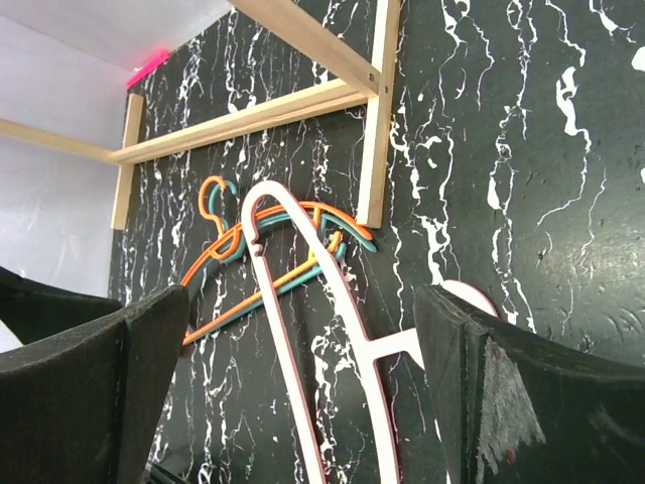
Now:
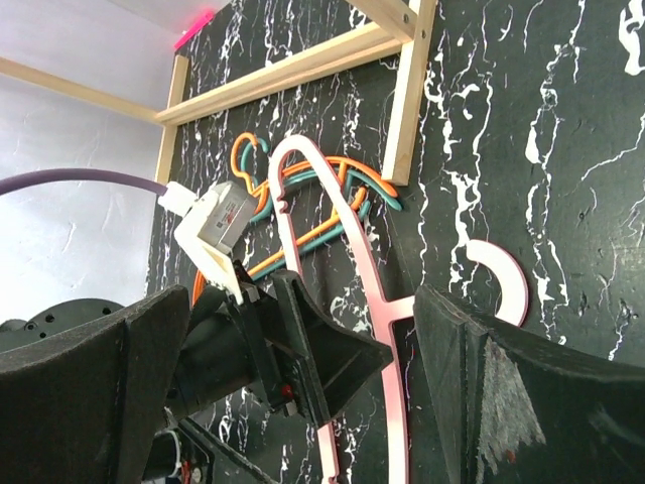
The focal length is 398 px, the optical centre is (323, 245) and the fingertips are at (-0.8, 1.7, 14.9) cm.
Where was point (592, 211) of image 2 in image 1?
[549, 252]
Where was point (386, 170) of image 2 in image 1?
[361, 215]
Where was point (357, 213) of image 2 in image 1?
[333, 254]
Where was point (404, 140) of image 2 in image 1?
[375, 186]
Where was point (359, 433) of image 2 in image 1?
[349, 469]
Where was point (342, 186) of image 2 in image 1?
[317, 229]
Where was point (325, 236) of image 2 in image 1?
[302, 277]
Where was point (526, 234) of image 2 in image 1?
[494, 273]
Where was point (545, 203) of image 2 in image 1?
[508, 245]
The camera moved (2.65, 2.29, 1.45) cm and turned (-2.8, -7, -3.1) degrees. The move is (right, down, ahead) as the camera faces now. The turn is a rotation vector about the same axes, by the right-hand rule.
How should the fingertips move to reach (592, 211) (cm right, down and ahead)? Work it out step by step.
In image 1: (549, 252)
Lens distortion: small
With the camera's turn undone = (549, 252) rotated by (2.8, 7, 3.1) degrees = (618, 247)
Shift in y = 247 - 211 = 36 px
Pixels from centre = 247 - 245 = 2 px
Depth = (focal length × move down - pixels from centre × move ahead) / shift = (398 × 2.29 - 2 × 1.45) / 36 = (911.42 - 2.9) / 36 = 908.52 / 36 = 25.2 cm
Right of the camera ≈ 17.3 cm
Down from the camera ≈ -2.2 cm
Offset = (right, down, depth) - fingertips = (17.3, -2.2, 25.2) - (-0.8, 1.7, 14.9) = (18.1, -3.9, 10.3) cm
Between the fingers? no
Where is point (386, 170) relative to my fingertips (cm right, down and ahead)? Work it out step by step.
In image 1: (361, 215)
Lens distortion: small
With the camera's turn undone = (361, 215) rotated by (2.8, 7, 3.1) degrees = (413, 198)
Shift in y = 198 - 170 = 28 px
Pixels from centre = 198 - 245 = -47 px
Depth = (focal length × move down - pixels from centre × move ahead) / shift = (398 × 2.29 - (-47) × 1.45) / 28 = (911.42 - (-68.15)) / 28 = 979.57 / 28 = 35.0 cm
Right of the camera = (x - centre x) × depth / focal length = (386 - 323) × 35.0 / 398 = 5.5 cm
Down from the camera = (y - centre y) × depth / focal length = (170 - 245) × 35.0 / 398 = -6.6 cm
Offset = (right, down, depth) - fingertips = (5.5, -6.6, 35.0) - (-0.8, 1.7, 14.9) = (6.3, -8.3, 20.1) cm
Between the fingers? no
